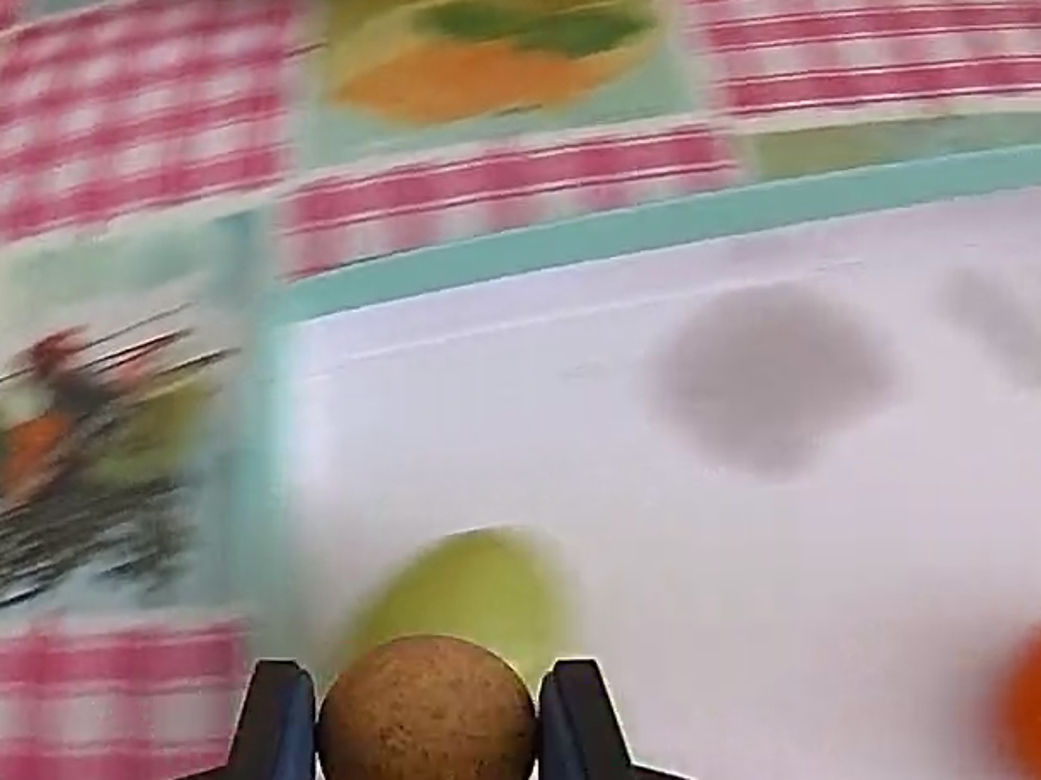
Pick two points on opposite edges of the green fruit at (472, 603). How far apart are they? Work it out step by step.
Actual size ≈ 3.6 cm
Edge pixels: (377, 592), (565, 615)
Apparent size = √((565 − 377)² + (615 − 592)²) = 189 px
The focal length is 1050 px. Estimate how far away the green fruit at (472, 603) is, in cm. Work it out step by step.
Depth = focal length × actual size / apparent size = 1050 × 3.6 / 189 = 20.0 cm
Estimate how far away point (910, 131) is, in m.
0.26
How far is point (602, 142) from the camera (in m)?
0.28
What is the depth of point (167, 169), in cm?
30.6
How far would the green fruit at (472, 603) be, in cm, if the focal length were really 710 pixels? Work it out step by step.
Depth = focal length × actual size / apparent size = 710 × 3.6 / 189 = 13.5 cm
